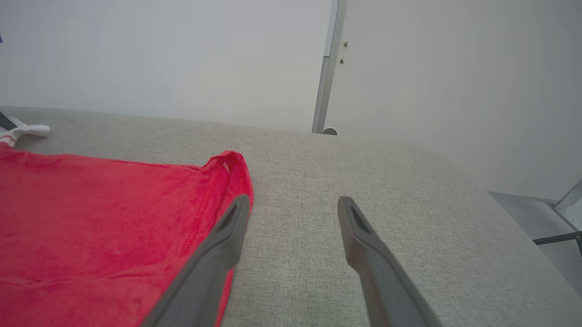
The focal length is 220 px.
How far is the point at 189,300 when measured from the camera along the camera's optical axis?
58mm

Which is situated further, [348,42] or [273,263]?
[348,42]

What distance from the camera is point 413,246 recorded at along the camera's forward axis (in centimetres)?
19.6

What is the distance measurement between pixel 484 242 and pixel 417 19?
1.611 feet

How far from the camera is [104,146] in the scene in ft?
0.88

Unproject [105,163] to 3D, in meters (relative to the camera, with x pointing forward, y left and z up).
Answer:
(0.237, 0.199, 0.001)

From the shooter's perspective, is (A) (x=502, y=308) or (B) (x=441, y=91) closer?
(A) (x=502, y=308)

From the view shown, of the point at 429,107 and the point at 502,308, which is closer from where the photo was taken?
the point at 502,308

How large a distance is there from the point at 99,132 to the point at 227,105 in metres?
0.31

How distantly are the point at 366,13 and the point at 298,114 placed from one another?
268mm

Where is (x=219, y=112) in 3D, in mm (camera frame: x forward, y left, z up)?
(585, 186, 134)

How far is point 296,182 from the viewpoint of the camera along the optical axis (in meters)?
0.25

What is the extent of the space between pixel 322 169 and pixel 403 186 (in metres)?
0.10

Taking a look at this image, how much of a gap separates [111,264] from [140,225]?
0.110 ft

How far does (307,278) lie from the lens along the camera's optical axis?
165mm

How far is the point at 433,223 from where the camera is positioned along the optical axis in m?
0.22

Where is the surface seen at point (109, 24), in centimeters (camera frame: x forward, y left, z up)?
(47.0, 39.5, 30.4)

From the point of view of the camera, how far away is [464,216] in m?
0.24

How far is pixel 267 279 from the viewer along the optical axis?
0.529 feet

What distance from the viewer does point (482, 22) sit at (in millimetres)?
482

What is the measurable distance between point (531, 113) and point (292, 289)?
82.9cm
